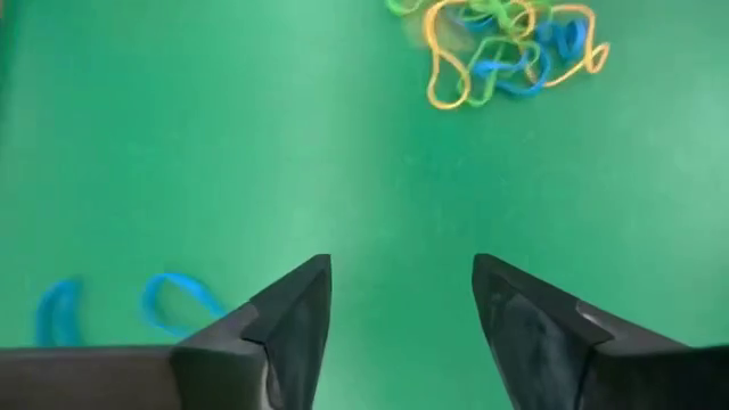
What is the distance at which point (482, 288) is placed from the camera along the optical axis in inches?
3.91

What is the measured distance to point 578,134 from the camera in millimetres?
277

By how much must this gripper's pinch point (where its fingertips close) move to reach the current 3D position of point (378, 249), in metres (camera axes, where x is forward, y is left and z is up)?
(0.153, 0.003, -0.010)

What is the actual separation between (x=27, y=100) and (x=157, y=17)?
0.12m

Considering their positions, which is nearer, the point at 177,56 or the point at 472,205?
the point at 472,205

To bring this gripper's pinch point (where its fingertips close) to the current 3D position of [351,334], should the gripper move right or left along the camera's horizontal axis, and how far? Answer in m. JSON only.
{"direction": "left", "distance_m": 0.021}

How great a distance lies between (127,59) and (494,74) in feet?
0.95

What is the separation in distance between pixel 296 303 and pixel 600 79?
31.2cm

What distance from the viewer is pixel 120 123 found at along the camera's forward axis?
28.1 cm

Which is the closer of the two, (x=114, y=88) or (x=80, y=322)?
(x=80, y=322)

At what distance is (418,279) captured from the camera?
0.849ft

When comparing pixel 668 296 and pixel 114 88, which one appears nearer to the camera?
pixel 668 296

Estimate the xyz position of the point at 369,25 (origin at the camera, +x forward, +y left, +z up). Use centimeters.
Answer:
(29.4, -0.1, 14.7)

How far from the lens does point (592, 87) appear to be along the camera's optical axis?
28.4 cm

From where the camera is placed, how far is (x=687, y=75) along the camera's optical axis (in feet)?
0.93

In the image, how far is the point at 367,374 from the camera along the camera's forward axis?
0.812 feet

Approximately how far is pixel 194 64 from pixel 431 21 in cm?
19.0

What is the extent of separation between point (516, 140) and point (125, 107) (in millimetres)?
301

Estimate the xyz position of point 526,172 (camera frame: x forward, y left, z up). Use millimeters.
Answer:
(272, -117, 27)

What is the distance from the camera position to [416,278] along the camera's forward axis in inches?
10.20

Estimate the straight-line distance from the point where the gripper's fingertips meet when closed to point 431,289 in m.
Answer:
0.16

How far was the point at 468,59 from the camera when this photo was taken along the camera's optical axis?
0.29 meters

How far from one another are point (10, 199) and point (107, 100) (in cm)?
10.0

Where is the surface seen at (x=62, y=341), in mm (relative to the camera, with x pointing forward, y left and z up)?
(252, 211, -91)

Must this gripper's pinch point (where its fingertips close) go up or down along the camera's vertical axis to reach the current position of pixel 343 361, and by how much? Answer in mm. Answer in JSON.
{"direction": "down", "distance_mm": 85}
